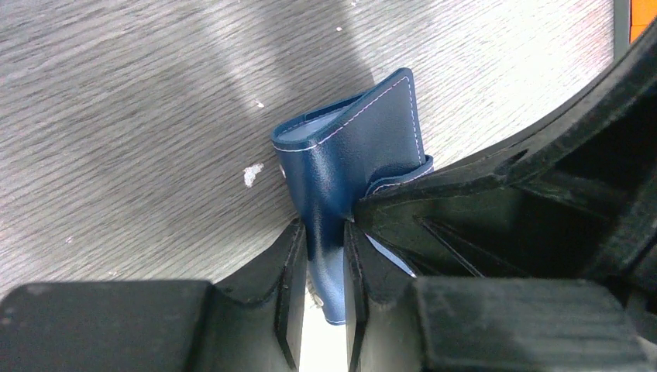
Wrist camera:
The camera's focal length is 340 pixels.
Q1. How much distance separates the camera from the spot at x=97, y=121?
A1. About 10.1 centimeters.

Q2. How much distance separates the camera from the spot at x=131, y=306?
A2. About 3.2 centimeters.

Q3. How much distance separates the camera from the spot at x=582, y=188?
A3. About 6.8 centimeters.

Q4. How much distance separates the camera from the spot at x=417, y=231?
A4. About 12.0 centimeters.

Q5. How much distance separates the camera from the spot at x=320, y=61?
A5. About 13.5 centimeters.

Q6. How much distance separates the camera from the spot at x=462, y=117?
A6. About 19.3 centimeters.

